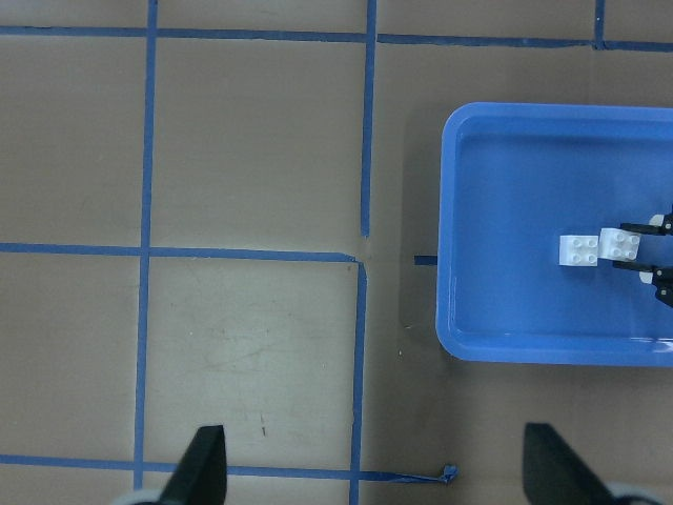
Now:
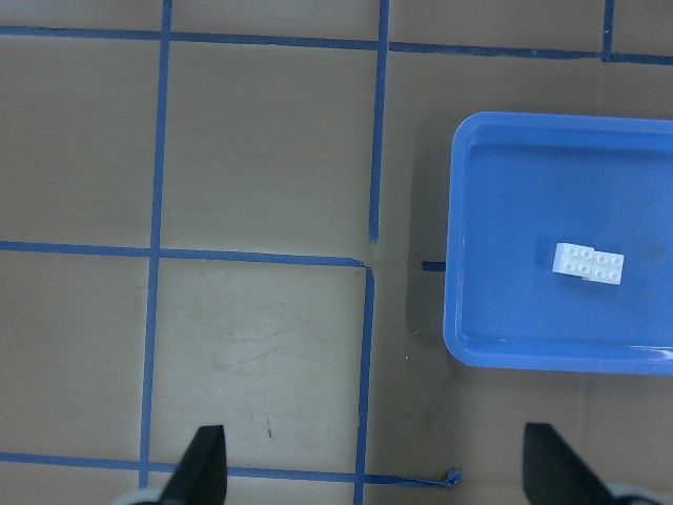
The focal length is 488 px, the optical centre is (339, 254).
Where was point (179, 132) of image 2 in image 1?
[167, 129]
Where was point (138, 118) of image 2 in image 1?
[126, 116]
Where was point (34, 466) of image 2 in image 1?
[28, 468]
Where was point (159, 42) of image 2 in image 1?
[145, 39]
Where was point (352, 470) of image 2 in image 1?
[347, 467]
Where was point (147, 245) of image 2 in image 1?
[137, 244]
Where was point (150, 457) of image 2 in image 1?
[145, 456]
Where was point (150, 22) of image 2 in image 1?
[136, 19]
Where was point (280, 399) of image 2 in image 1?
[273, 396]
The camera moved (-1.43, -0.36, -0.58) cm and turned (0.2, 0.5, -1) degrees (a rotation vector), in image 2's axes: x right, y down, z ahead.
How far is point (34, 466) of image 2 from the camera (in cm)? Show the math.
In image 1: (28, 468)
Lens distortion: small
With the camera's turn undone = (28, 468) rotated by (-0.2, -0.5, 1) degrees = (18, 466)
Disparity in x = 18 − 34 = -16 px
Pixels from centre = 18 − 339 = -321 px
Depth = (focal length × move right − pixels from centre × move ahead) / disparity = (488 × (-1.43) − (-321) × (-0.58)) / (-16) = (-697.84 − 186.18) / (-16) = -884.02 / (-16) = 55.3 cm
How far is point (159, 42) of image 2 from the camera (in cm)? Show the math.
In image 1: (145, 39)
Lens distortion: small
With the camera's turn undone = (145, 39) rotated by (-0.2, -0.5, 1) degrees = (144, 37)
Disparity in x = 144 − 159 = -15 px
Pixels from centre = 144 − 339 = -195 px
Depth = (focal length × move right − pixels from centre × move ahead) / disparity = (488 × (-1.43) − (-195) × (-0.58)) / (-15) = (-697.84 − 113.1) / (-15) = -810.94 / (-15) = 54.1 cm
